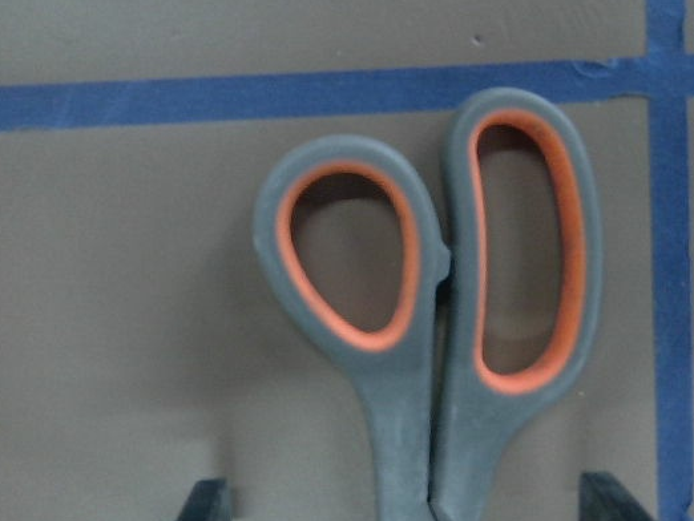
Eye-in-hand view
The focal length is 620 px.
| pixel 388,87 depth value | 15 cm. |
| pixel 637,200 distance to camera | 15 cm. |
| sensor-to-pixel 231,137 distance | 14 cm. |
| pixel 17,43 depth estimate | 14 cm. |
